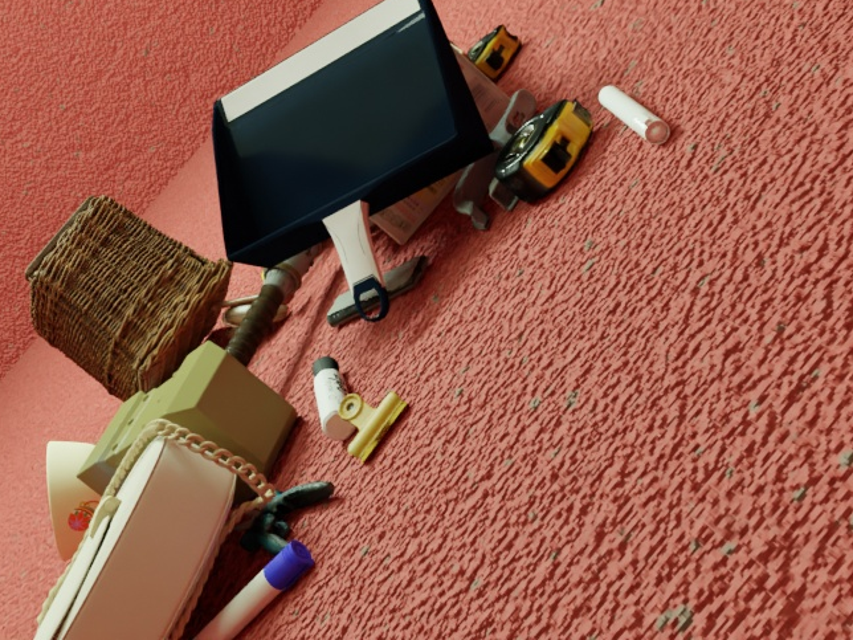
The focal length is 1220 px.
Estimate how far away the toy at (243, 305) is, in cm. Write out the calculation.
Opposite edges: (220, 316), (290, 310)
Real span ≈ 7.3 cm
Apparent span = √((290 - 220)² + (316 - 310)²) = 70 px
Depth = focal length · real span / apparent span = 1220 · 7.3 / 70 = 127.2 cm
